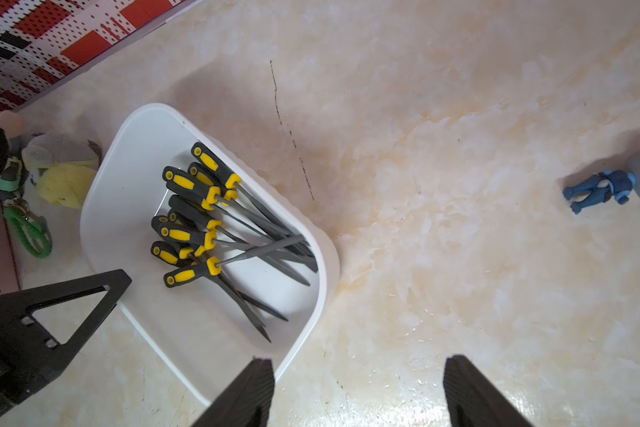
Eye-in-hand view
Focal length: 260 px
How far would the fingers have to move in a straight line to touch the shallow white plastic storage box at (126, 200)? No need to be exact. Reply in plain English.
The distance separating the shallow white plastic storage box from the fingertips is 31 cm.

